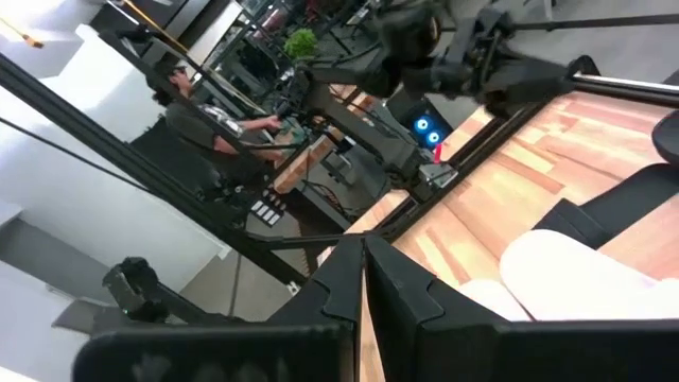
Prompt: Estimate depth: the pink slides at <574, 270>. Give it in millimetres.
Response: Around 300 millimetres.

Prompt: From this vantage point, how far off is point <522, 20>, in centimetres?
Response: Roughly 279.1 centimetres from the viewpoint.

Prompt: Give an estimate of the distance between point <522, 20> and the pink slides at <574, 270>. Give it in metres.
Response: Just about 3.157 metres.

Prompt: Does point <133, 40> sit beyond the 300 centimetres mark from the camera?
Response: no

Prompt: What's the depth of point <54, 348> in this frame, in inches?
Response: That's 125.3 inches.

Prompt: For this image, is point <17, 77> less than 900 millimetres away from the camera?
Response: yes

